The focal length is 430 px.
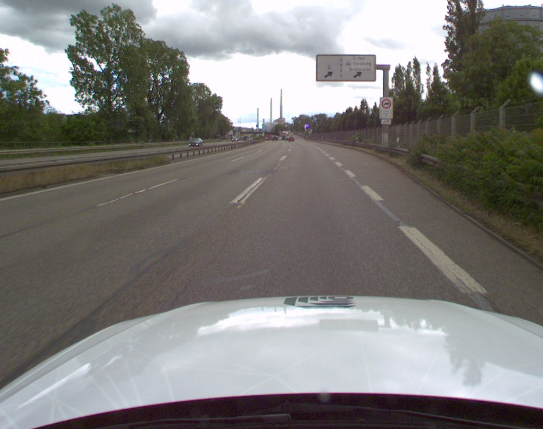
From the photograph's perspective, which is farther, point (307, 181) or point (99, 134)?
point (99, 134)

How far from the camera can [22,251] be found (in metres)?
6.54

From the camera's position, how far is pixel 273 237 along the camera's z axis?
674 centimetres

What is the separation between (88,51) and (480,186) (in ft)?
238

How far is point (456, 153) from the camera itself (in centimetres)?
1055

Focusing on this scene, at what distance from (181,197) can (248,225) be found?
4222mm

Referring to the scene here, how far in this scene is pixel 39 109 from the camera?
180 ft

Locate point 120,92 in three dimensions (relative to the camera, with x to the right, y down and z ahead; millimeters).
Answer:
(-26504, -21397, 75828)

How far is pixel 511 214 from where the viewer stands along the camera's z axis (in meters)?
6.57

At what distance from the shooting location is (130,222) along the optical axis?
326 inches

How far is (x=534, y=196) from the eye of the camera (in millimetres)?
5697

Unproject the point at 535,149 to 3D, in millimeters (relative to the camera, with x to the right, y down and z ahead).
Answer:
(3802, -898, 5703)

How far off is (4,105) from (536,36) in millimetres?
61401

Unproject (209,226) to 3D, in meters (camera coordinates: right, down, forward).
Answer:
(-1.02, 0.17, 7.63)

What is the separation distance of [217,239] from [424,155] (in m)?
11.2

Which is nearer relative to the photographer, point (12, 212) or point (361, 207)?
point (361, 207)

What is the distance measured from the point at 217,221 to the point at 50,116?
232 ft

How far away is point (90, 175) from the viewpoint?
1779 cm

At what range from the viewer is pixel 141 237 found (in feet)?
22.9

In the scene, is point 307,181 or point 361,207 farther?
point 307,181

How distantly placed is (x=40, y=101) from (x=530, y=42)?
5746cm

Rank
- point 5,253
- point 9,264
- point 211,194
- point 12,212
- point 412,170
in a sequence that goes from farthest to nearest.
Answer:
1. point 412,170
2. point 211,194
3. point 12,212
4. point 5,253
5. point 9,264

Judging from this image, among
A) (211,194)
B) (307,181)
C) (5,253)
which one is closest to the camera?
(5,253)
